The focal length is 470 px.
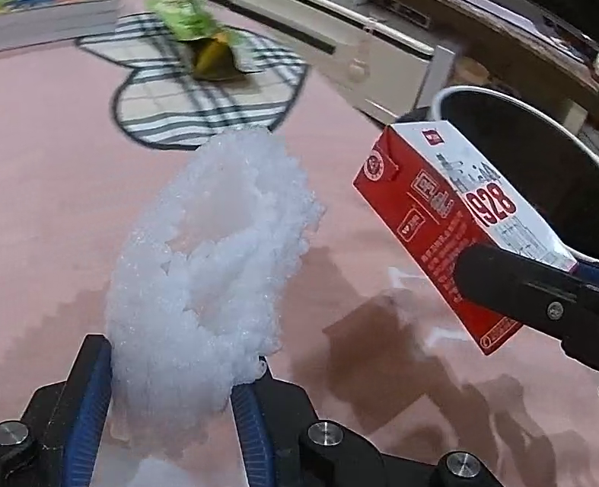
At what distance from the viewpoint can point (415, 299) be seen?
0.746ft

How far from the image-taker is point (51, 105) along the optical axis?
0.832 feet

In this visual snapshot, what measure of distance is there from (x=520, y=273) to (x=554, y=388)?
131 millimetres

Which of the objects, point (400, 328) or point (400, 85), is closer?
point (400, 328)

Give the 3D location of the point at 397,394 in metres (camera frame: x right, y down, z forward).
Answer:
(0.044, 0.062, 0.189)

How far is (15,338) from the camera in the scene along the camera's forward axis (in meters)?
0.153

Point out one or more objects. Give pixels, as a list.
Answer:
- white foam fruit net [215,261]

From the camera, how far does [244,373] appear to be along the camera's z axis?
95 mm

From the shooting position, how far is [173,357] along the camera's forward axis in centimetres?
8.4

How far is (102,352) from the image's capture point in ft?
0.320

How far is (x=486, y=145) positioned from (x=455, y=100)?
72 millimetres

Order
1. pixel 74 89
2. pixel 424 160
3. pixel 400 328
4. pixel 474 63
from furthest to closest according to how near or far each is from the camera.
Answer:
pixel 474 63 > pixel 74 89 > pixel 400 328 > pixel 424 160

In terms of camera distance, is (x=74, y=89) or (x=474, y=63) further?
(x=474, y=63)

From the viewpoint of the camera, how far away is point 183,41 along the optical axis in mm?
303

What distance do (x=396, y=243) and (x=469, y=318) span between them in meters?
0.098

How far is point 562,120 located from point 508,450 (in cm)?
109.6

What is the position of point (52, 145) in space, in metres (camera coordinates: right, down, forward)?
(-0.135, -0.055, 0.231)

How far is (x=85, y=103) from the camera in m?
0.264
